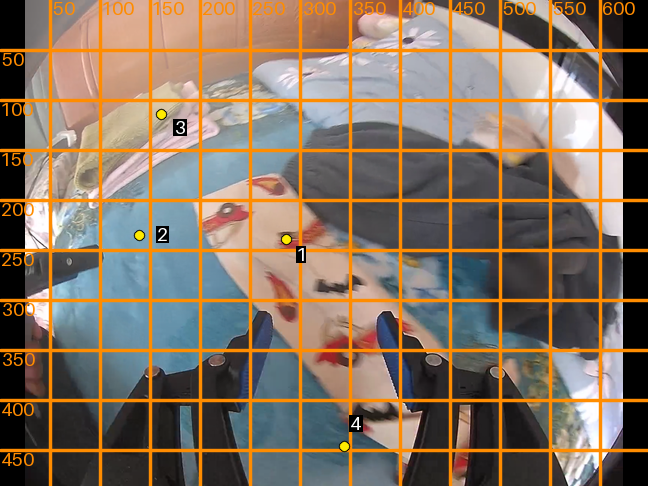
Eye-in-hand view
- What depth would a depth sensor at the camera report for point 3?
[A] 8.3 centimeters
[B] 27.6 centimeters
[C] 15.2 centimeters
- B
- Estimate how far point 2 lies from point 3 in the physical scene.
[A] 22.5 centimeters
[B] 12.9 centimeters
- A
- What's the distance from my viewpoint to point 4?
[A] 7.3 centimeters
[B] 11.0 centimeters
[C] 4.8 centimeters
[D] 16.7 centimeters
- D
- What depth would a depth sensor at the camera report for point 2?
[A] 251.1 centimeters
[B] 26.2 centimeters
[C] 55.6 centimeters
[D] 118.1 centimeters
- B
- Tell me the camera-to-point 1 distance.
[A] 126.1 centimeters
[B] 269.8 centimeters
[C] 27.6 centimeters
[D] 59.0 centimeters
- C
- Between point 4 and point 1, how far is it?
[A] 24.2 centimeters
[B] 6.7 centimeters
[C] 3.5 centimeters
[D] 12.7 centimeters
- A
